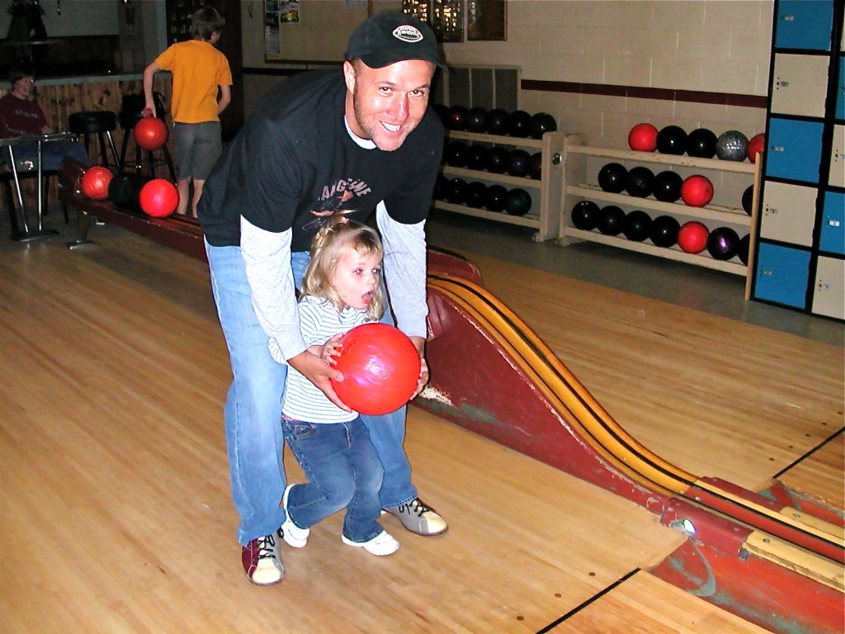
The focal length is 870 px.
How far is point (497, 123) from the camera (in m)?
5.543
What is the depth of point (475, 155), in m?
5.715
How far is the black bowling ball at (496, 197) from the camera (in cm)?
566.0
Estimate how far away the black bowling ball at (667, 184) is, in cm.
471.1
